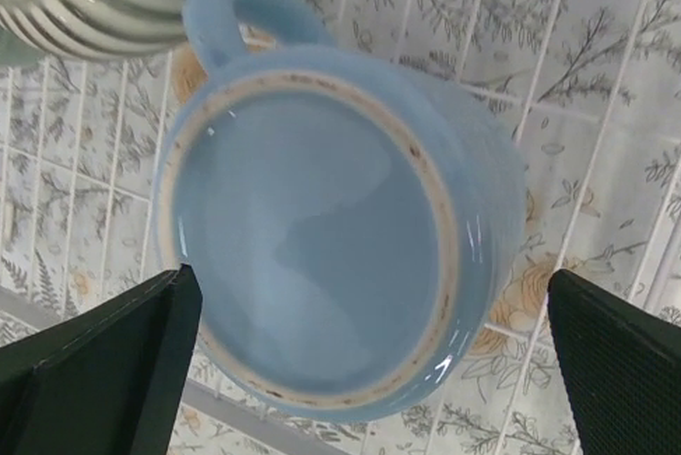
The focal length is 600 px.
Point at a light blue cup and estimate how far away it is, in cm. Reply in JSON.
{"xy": [340, 178], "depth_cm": 14.5}
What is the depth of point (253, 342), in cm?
16.4
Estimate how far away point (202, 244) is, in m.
0.164
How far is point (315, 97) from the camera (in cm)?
14.3
